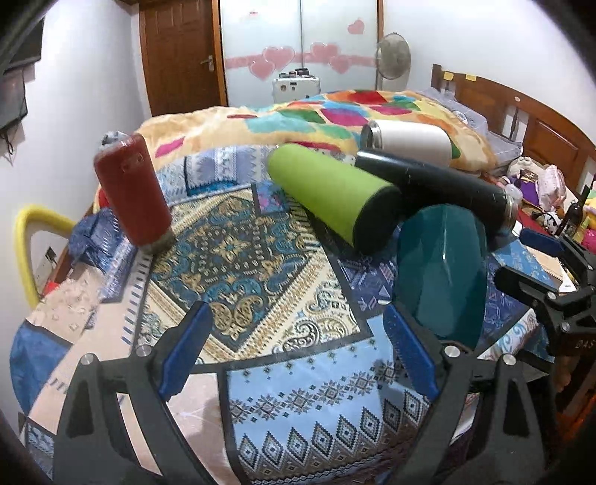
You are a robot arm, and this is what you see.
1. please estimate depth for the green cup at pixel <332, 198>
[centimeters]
It's about 19.2 cm away.
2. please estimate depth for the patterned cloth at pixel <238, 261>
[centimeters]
It's about 20.7 cm away.
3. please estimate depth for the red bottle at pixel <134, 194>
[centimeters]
It's about 17.1 cm away.
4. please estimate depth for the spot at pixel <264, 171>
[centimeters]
It's about 48.8 cm away.
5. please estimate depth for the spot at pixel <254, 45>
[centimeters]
It's about 140.3 cm away.
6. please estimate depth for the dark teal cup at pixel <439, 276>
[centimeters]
It's about 10.7 cm away.
